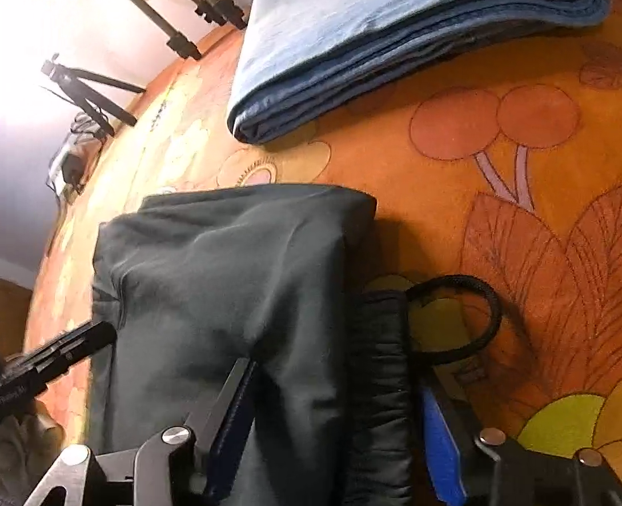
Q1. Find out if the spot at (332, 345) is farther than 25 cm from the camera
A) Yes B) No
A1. B)

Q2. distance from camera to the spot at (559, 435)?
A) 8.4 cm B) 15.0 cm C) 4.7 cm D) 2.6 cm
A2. A)

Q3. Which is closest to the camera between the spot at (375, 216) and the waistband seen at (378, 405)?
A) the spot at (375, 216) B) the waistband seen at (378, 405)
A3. B)

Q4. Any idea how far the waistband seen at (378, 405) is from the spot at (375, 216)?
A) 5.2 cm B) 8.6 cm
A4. B)

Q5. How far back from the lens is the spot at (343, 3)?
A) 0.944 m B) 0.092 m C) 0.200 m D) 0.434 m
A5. C)

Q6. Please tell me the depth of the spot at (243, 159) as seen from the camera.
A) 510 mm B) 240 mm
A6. B)

